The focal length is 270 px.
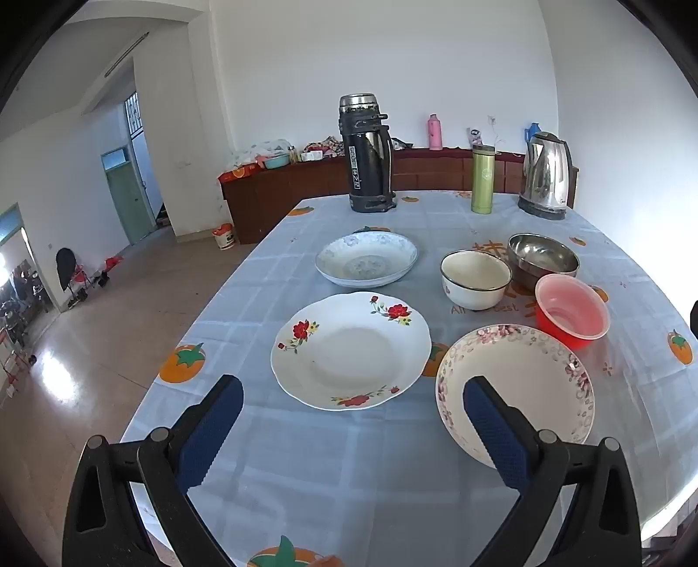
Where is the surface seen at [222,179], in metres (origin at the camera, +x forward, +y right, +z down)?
(2.390, -1.366, -1.278)

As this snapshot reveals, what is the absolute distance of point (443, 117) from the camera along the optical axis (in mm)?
2050

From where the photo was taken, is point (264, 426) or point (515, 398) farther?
point (264, 426)

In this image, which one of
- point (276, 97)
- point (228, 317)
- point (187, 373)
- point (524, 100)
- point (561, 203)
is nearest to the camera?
point (187, 373)

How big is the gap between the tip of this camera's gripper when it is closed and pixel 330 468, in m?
0.141

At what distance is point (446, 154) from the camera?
6.670 ft

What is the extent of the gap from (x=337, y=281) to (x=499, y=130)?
2729mm

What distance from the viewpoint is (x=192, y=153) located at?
104.35 inches

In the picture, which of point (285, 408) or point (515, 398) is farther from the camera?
point (285, 408)

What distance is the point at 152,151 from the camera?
2661 mm

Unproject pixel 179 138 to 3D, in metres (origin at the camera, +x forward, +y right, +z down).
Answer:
(2.521, -2.283, -2.155)

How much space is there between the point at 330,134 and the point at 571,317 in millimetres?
2772

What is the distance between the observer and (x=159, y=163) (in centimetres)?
277.2

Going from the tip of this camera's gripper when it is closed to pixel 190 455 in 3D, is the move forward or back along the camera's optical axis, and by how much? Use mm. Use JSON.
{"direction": "back", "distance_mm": 69}

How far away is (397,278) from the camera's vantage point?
15.96 inches

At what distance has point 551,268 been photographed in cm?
34.8

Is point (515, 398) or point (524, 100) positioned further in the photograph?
point (524, 100)

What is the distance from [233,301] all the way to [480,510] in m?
0.466

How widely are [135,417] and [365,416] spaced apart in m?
0.318

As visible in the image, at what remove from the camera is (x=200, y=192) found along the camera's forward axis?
2974mm

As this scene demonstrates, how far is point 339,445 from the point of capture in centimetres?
22.6

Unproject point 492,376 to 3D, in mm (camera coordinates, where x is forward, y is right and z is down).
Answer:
(250, 150, 81)

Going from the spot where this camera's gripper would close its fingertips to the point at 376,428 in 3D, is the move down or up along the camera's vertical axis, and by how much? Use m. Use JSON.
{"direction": "down", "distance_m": 0.088}

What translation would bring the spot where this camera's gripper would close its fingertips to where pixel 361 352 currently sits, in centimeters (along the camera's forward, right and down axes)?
(18.5, 1.2, 2.7)

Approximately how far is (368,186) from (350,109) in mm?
218

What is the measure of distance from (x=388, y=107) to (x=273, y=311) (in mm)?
2596

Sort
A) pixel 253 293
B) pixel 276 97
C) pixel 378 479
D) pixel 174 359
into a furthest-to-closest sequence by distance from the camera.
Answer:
pixel 276 97 → pixel 253 293 → pixel 174 359 → pixel 378 479
